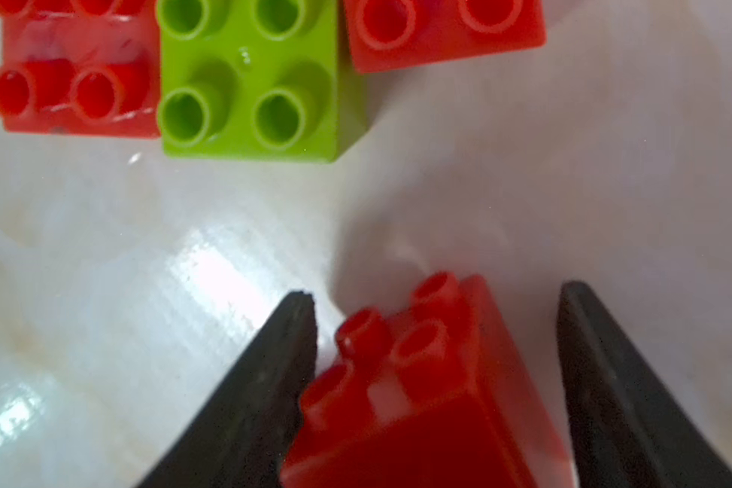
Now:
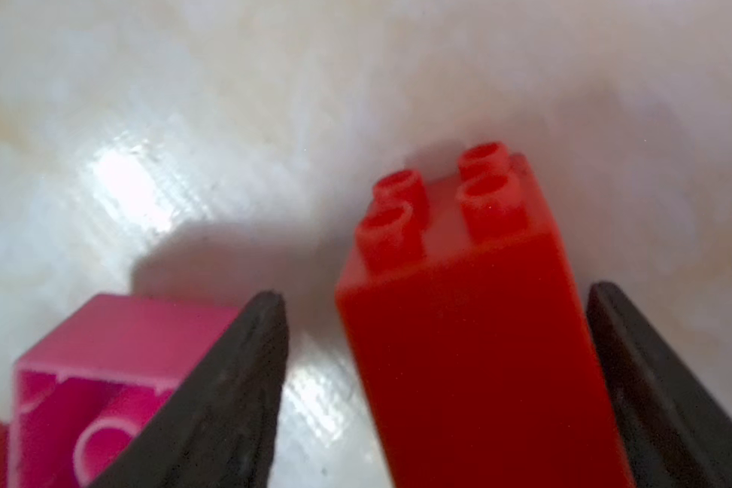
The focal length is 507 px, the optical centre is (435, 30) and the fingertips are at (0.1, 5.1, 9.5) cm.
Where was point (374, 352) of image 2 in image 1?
out of view
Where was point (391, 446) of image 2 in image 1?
out of view
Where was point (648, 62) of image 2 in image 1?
[627, 242]
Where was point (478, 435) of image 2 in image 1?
out of view
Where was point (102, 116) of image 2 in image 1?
[126, 340]
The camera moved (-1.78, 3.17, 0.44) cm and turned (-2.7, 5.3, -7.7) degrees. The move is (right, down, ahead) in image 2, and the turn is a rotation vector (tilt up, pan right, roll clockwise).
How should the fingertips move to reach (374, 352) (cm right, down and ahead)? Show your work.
Match in image 1: out of view, so can't triangulate
Depth by eye ≈ 7.6 cm
Right of the camera ≈ -0.9 cm
Down from the camera ≈ 4.5 cm
Offset = (right, down, depth) - fingertips = (-0.9, 4.5, 7.6) - (0.1, 5.1, 9.5) = (-1.0, -0.6, -1.9) cm
Between the fingers? maybe
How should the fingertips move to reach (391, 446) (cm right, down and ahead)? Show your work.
Match in image 1: out of view, so can't triangulate
Depth by eye ≈ 7.7 cm
Right of the camera ≈ -0.7 cm
Down from the camera ≈ 5.9 cm
Offset = (right, down, depth) - fingertips = (-0.7, 5.9, 7.7) - (0.1, 5.1, 9.5) = (-0.8, 0.8, -1.8) cm
Between the fingers? yes
